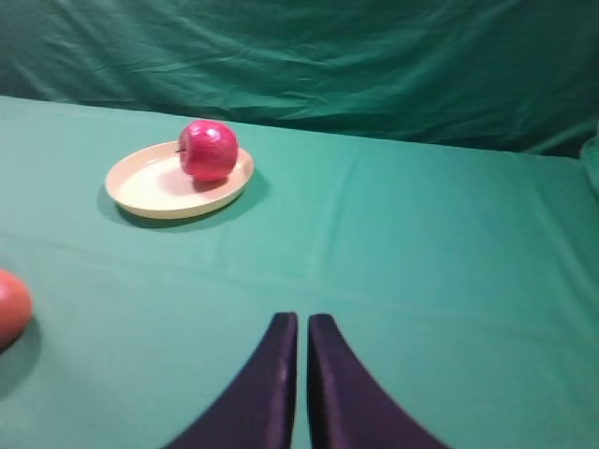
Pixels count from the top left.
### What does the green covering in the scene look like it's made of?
It looks like a smooth fabric or cloth.

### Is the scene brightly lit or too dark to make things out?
It's lit well enough to make things out clearly, with soft, fairly even light.

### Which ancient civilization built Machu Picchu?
Machu Picchu was built by the Inca civilization.

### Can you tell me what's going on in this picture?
A gripper's dark jaws reach over a green surface where a reddish-pink, apple-like object sits on a pale round plate, with another red rounded object partly visible at the left edge.

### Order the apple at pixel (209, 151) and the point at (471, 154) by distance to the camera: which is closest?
The apple at pixel (209, 151)

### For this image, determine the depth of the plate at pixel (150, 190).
23.6 inches

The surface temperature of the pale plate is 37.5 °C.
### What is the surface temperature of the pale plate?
The surface temperature of the pale plate is 37.5 °C.

